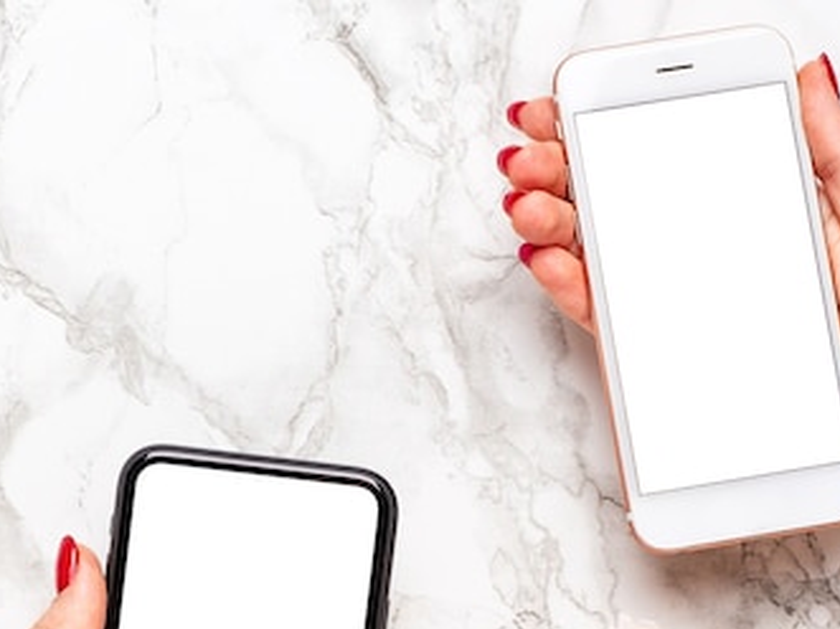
Judging from the image, the white phone bezel at <747, 493> is about 5.5 inches long.
The estimated width of the white phone bezel at <747, 493> is 2.6 inches.
